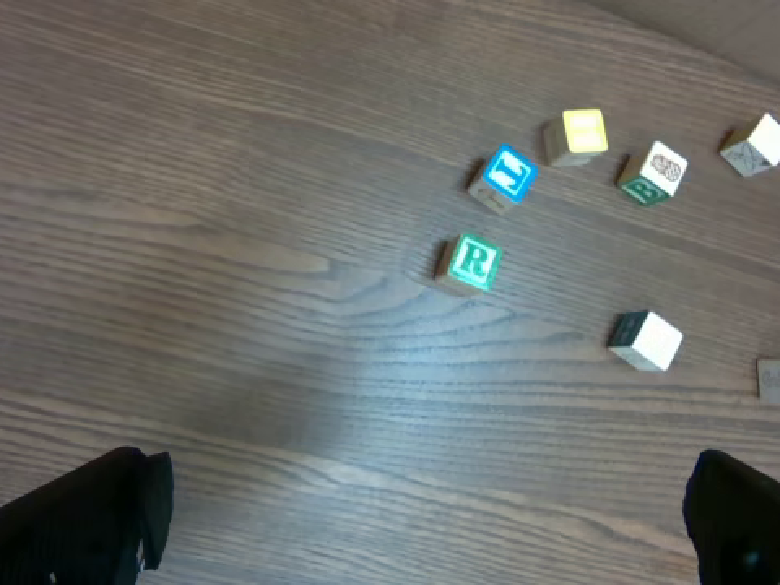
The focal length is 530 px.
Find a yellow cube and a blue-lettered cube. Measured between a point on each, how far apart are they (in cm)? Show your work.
Yellow cube: pixel (576, 130), depth ≈ 36.0 cm
Blue-lettered cube: pixel (504, 181), depth ≈ 34.4 cm
Offset in the image plane ≈ 6.5 cm
Depth offset = 36.0 - 34.4 = 1.6 cm
Straight-line distance = sqrt(offset in the image plane^2 + depth offset^2) = sqrt(6.5^2 + 1.6^2) = 6.7 cm
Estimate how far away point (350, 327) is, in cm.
34.3
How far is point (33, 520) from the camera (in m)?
0.071
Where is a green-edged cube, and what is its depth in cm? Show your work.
Position in the image: (472, 257)
Edge pixels: (443, 257), (494, 274)
Size in the image = sqrt((494 - 443)^2 + (274 - 257)^2) = 54 px
True size ≈ 3.4 cm
Depth = focal length * true size / size in the image = 530 * 3.4 / 54 = 33.4 cm
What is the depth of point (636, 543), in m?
0.368
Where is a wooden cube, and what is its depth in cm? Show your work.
Position in the image: (652, 176)
Edge pixels: (636, 198), (671, 150)
Size in the image = sqrt((671 - 636)^2 + (198 - 150)^2) = 59 px
True size ≈ 4.1 cm
Depth = focal length * true size / size in the image = 530 * 4.1 / 59 = 36.8 cm
